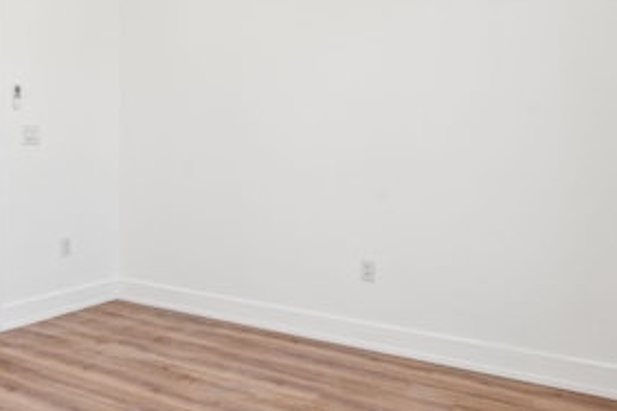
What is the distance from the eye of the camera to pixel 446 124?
3.32 meters

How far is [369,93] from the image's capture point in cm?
353

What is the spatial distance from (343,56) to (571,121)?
1281 mm

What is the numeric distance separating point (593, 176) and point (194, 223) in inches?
97.3

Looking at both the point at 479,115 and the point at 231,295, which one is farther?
the point at 231,295

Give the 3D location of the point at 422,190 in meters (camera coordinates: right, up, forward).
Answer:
(0.61, 0.10, 3.43)

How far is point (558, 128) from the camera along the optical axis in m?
3.04

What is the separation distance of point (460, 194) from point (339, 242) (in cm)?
78

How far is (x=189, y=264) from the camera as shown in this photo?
14.2 ft

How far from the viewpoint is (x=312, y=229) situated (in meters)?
3.82

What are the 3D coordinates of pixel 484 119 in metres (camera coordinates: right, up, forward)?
(0.88, 0.45, 3.22)

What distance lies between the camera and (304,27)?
3.71 meters

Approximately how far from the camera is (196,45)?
414cm

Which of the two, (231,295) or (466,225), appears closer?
(466,225)

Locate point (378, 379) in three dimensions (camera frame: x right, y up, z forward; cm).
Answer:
(34, -84, 324)

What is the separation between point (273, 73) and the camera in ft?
12.6

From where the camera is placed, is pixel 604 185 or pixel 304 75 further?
pixel 304 75

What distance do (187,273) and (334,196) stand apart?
1.26 m

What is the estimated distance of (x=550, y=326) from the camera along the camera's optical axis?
3.17m

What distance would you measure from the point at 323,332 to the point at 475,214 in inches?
45.7

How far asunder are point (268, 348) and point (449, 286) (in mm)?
1067
